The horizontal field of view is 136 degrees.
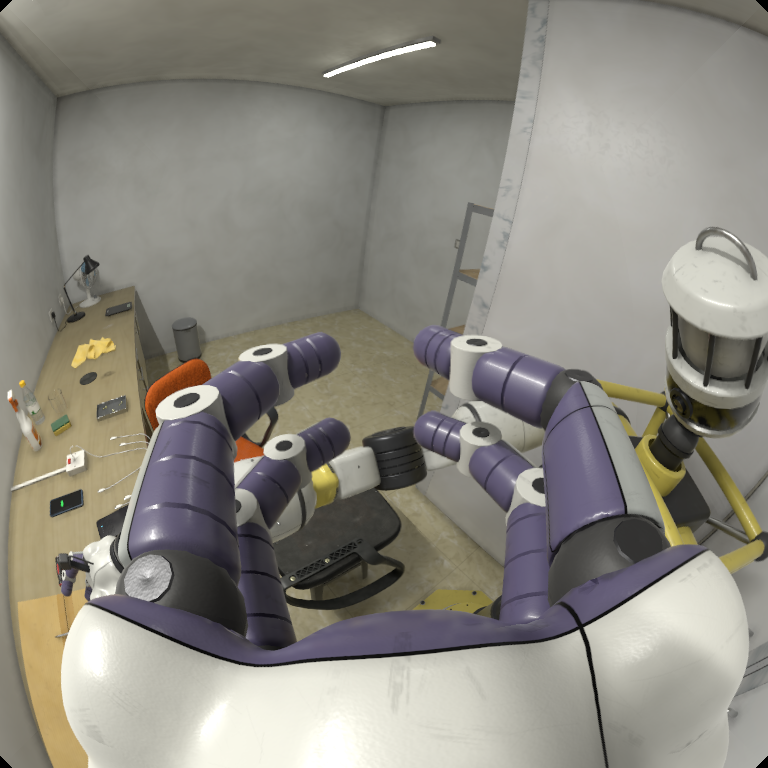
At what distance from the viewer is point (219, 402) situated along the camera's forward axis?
0.112 m

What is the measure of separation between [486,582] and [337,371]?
209.0 centimetres

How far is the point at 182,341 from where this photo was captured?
2.517 metres

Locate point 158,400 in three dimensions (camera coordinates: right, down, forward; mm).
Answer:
(-902, 66, 1071)

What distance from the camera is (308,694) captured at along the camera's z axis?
0.078ft

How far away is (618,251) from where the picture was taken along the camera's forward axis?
0.749m

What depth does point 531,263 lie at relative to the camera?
100.2cm

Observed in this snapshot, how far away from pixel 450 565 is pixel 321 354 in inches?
67.38

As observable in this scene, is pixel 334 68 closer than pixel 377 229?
Yes

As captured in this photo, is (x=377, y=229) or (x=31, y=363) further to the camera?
(x=377, y=229)

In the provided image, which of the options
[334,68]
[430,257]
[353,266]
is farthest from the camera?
[353,266]

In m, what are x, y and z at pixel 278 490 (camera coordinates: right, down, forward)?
(-0.055, 0.056, 0.156)

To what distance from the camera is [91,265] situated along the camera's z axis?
4.938ft

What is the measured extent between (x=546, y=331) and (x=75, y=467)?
1.754 meters

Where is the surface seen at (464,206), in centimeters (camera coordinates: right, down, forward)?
(71.2, -156.9, 249.4)

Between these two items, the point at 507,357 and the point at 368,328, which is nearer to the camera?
the point at 507,357

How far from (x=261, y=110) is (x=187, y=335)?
86.04 inches

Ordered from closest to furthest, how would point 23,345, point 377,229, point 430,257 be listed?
point 23,345 → point 430,257 → point 377,229

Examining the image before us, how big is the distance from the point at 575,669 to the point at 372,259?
3927 mm

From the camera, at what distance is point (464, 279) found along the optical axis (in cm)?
160.2

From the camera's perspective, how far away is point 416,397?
2.715 m

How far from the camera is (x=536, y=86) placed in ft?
2.258

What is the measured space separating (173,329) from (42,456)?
6.465ft
